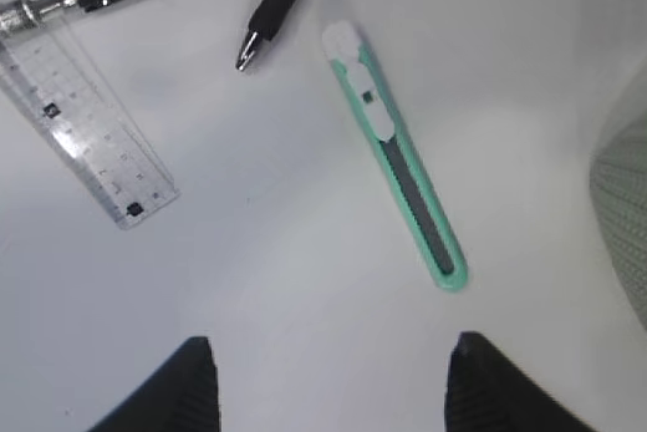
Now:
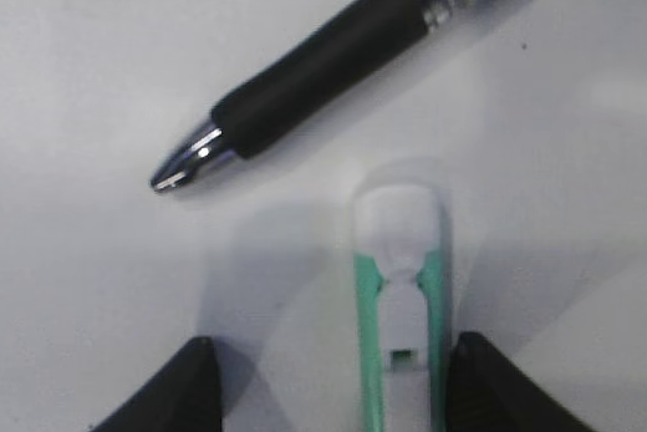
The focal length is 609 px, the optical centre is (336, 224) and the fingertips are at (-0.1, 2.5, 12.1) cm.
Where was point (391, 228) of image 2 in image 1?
[339, 42]
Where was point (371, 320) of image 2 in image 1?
[348, 86]
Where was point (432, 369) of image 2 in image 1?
[383, 97]
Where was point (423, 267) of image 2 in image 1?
[359, 54]
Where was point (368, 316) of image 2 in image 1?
[346, 85]
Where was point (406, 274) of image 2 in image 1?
[353, 59]
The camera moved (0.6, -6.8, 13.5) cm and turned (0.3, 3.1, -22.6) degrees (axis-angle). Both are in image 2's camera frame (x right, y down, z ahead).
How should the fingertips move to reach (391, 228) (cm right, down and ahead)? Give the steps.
In image 1: (339, 42)
Lens distortion: small
Corrected for the turn = (339, 42) rotated by (-0.3, -3.1, 22.6) degrees = (376, 54)
Shift in y = 54 - 228 = -174 px
Pixels from centre = 54 - 224 = -170 px
Depth = (focal length * move down - pixels from centre * move ahead) / shift = (609 * (-6.8) - (-170) * 13.5) / (-174) = (-4141.2 - (-2295)) / (-174) = -1846.2 / (-174) = 10.6 cm
Right of the camera = (x - centre x) * depth / focal length = (391 - 336) * 10.6 / 609 = 1.0 cm
Down from the camera = (y - centre y) * depth / focal length = (228 - 224) * 10.6 / 609 = 0.1 cm
From the fingertips = (right, down, depth) - fingertips = (1.0, 0.1, 10.6) - (-0.1, 2.5, 12.1) = (1.1, -2.4, -1.5) cm
Is that point where the fingertips would close? no
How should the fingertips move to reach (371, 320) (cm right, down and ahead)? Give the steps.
In image 1: (348, 86)
Lens distortion: small
Corrected for the turn = (348, 86) rotated by (-0.3, -3.1, 22.6) degrees = (367, 98)
Shift in y = 98 - 320 = -222 px
Pixels from centre = 98 - 224 = -126 px
Depth = (focal length * move down - pixels from centre * move ahead) / shift = (609 * (-6.8) - (-126) * 13.5) / (-222) = (-4141.2 - (-1701)) / (-222) = -2440.2 / (-222) = 11.0 cm
Right of the camera = (x - centre x) * depth / focal length = (371 - 336) * 11.0 / 609 = 0.6 cm
Down from the camera = (y - centre y) * depth / focal length = (320 - 224) * 11.0 / 609 = 1.7 cm
From the fingertips = (right, down, depth) - fingertips = (0.6, 1.7, 11.0) - (-0.1, 2.5, 12.1) = (0.7, -0.8, -1.1) cm
Is that point where the fingertips would close? maybe
